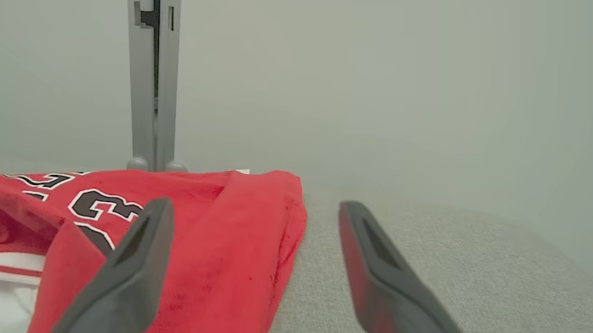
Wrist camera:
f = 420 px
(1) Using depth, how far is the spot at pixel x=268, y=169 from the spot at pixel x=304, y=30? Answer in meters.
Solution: About 0.245 m.
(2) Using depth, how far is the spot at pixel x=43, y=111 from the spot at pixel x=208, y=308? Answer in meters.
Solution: About 0.598 m.
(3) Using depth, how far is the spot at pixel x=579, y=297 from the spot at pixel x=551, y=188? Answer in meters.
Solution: About 0.490 m.
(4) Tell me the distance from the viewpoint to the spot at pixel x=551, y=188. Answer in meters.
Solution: About 0.826 m.
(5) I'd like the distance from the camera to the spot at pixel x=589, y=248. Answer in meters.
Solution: About 0.898 m.
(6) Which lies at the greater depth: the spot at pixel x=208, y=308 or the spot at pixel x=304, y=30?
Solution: The spot at pixel x=304, y=30.
